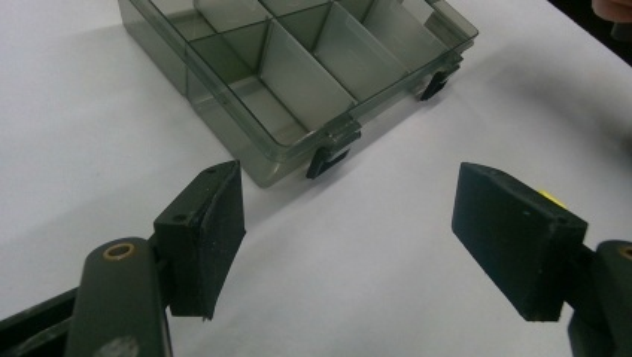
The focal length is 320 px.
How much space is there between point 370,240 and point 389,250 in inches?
0.47

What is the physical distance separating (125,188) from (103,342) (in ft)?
0.37

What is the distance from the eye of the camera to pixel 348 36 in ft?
0.64

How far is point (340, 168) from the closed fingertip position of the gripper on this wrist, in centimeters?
7.4

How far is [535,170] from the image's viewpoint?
24.7cm

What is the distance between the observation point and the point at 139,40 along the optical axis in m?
0.18

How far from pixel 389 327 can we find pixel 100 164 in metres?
0.15

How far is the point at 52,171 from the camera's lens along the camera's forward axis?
13.4cm

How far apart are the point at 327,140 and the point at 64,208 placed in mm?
112

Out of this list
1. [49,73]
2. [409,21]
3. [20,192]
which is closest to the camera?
[20,192]

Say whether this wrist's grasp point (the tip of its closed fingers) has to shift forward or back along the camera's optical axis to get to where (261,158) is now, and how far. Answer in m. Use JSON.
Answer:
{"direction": "forward", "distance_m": 0.030}

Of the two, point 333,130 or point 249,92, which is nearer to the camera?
point 333,130

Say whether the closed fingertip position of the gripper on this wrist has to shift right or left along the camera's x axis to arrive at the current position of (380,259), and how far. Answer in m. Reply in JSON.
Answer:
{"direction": "right", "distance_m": 0.023}

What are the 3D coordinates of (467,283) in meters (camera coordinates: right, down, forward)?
(0.083, 0.057, 0.177)

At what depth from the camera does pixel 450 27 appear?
0.793ft

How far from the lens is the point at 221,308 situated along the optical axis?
0.13 metres

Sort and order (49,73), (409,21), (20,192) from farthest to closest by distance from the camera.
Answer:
(409,21)
(49,73)
(20,192)

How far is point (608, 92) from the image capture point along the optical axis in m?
0.36

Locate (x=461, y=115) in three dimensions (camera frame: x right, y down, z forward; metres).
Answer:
(0.112, -0.049, 0.248)

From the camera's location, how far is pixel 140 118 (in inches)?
6.25

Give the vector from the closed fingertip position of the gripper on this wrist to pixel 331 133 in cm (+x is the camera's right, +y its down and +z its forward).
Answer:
(-0.3, -2.3, 3.6)

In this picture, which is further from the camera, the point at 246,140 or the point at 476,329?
the point at 476,329

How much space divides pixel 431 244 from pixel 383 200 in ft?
0.12

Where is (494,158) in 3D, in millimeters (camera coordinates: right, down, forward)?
(131, -15, 237)

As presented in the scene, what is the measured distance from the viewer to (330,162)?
0.558 feet

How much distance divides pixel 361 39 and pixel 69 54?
155 millimetres
